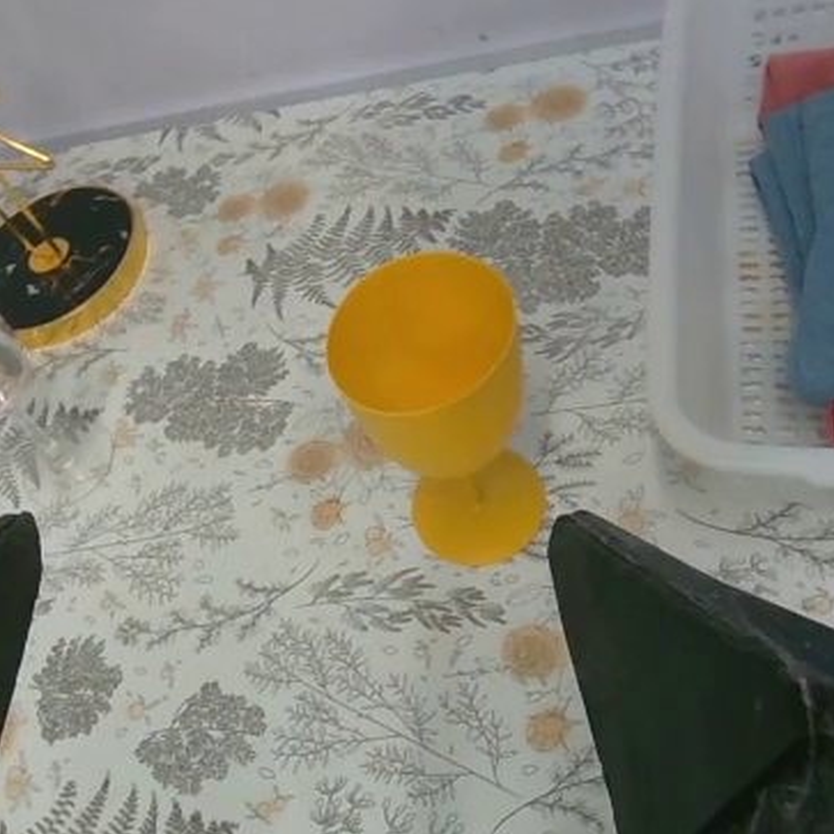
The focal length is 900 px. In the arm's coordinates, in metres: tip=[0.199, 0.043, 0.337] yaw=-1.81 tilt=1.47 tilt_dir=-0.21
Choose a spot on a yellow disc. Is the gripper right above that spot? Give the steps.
Yellow disc: pixel (479, 522)
Where the gripper would land: (531, 830)
Gap right in the picture ≈ -0.008 m
Gap up in the picture ≈ 0.158 m
Picture right, in the arm's axes = (cos(yaw), sin(yaw)) = (cos(-1.81), sin(-1.81)) = (-0.237, -0.972)
Picture up, in the arm's axes = (-sin(yaw), cos(yaw)) = (0.972, -0.237)
Move = gap right * picture right + gap up * picture up = -0.008 * (-0.237, -0.972) + 0.158 * (0.972, -0.237) = (0.155, -0.030) m
New position = tip + move = (0.199, 0.043) + (0.155, -0.030) = (0.354, 0.013) m
Length of the move = sqrt(0.155^2 + (-0.030)^2) = 0.158 m
Lined up (within 0.02 m)? 0.158 >= 0.02, so no
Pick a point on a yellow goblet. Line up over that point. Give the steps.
Yellow goblet: pixel (421, 338)
Where the gripper would land: (531, 830)
Gap right in the picture ≈ -0.010 m
Gap up in the picture ≈ 0.199 m
Picture right, in the arm's axes = (cos(yaw), sin(yaw)) = (cos(-1.81), sin(-1.81)) = (-0.237, -0.972)
Picture up, in the arm's axes = (-sin(yaw), cos(yaw)) = (0.972, -0.237)
Move = gap right * picture right + gap up * picture up = -0.010 * (-0.237, -0.972) + 0.199 * (0.972, -0.237) = (0.196, -0.037) m
New position = tip + move = (0.199, 0.043) + (0.196, -0.037) = (0.395, 0.006) m
Length of the move = sqrt(0.196^2 + (-0.037)^2) = 0.199 m
Lined up before the move (within 0.02 m)? 0.199 >= 0.02, so no
